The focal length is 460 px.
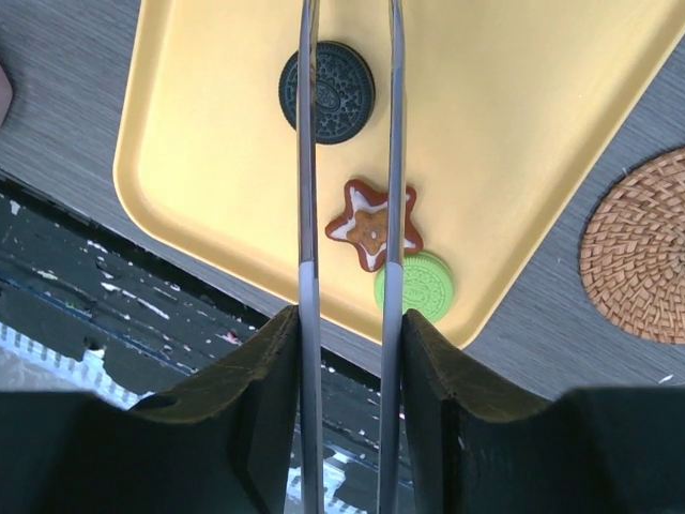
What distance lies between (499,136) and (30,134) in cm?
26.4

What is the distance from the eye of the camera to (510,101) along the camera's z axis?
21.1cm

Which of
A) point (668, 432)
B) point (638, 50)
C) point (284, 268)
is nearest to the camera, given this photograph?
point (668, 432)

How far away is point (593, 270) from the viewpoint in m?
0.234

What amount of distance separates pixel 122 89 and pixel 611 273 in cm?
27.6

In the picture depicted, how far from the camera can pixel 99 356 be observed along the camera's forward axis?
0.335 m

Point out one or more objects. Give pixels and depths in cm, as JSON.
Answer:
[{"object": "black cookie", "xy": [328, 92], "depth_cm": 21.8}, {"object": "green cookie", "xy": [415, 287], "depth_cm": 25.2}]

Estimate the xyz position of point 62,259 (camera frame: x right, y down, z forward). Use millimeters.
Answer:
(-184, 2, 309)

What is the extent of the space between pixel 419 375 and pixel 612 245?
18.1cm

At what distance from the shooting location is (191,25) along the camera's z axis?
0.747ft

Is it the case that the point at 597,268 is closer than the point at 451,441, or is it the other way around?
the point at 451,441

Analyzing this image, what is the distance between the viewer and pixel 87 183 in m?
0.281

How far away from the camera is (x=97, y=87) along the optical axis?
0.254m

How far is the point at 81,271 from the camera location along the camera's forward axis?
31.0cm

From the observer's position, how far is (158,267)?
299mm

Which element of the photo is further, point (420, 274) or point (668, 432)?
point (420, 274)

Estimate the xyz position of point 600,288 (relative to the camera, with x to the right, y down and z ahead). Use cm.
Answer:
(13.6, 1.7, 23.8)

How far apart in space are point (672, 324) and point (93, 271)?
34.6cm
